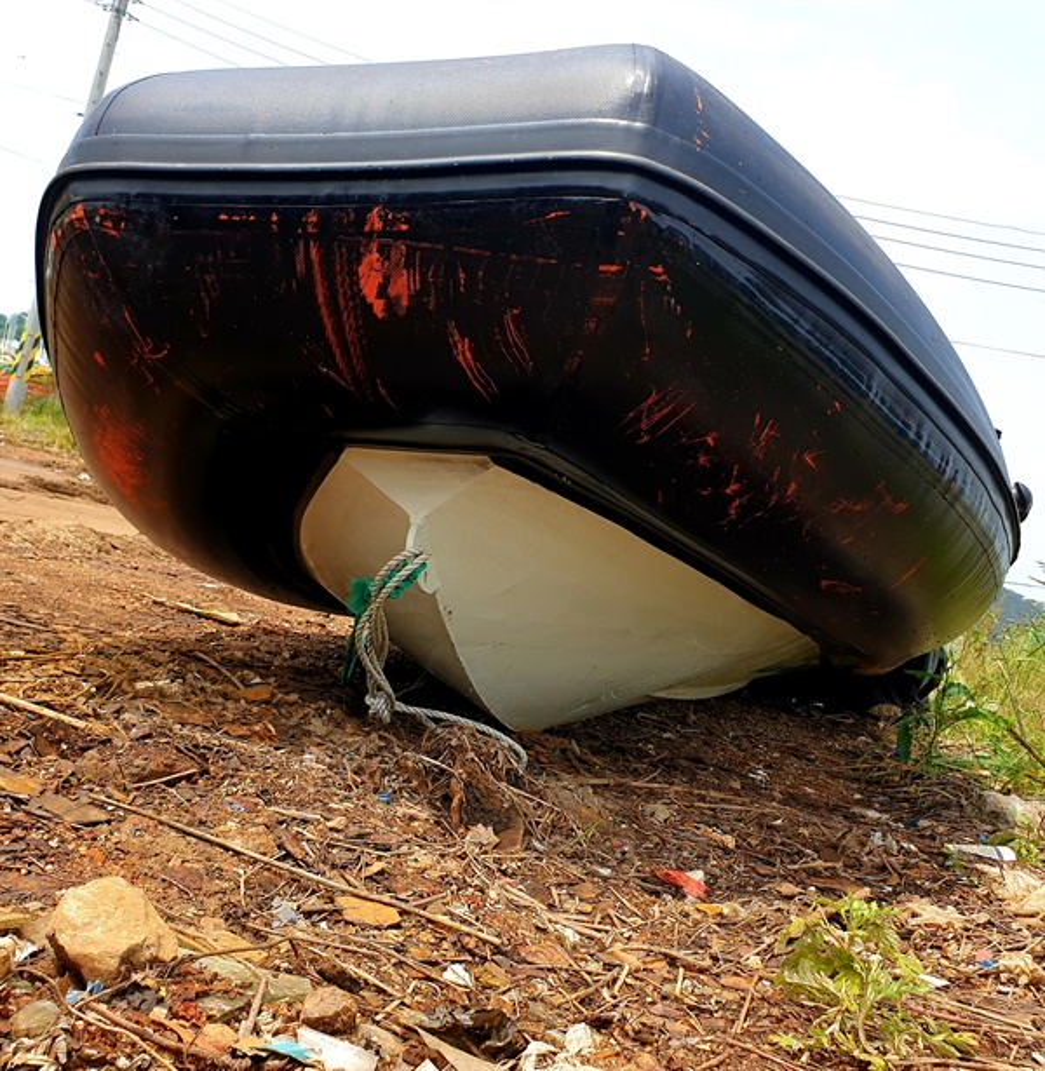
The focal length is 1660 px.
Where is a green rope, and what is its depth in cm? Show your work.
Pixel: (363, 603)
Edges: (342, 683), (422, 561)
Size in the image = √((422 - 342)² + (683 - 561)²) = 146 px
Actual size ≈ 23.7 cm
Depth = focal length × actual size / size in the image = 1660 × 23.7 / 146 = 269.5 cm
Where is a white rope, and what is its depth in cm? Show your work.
Pixel: (380, 653)
Edges: (373, 582), (519, 768)
Size in the image = √((519 - 373)² + (768 - 582)²) = 236 px
Actual size ≈ 38.7 cm
Depth = focal length × actual size / size in the image = 1660 × 38.7 / 236 = 272.2 cm
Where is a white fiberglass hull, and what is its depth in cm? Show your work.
Pixel: (532, 591)
Edges: (309, 507), (814, 664)
Size in the image = √((814 - 309)² + (664 - 507)²) = 529 px
Actual size ≈ 88.0 cm
Depth = focal length × actual size / size in the image = 1660 × 88.0 / 529 = 276.1 cm
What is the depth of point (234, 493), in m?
2.769
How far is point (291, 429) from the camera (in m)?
2.585
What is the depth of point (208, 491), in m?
2.761
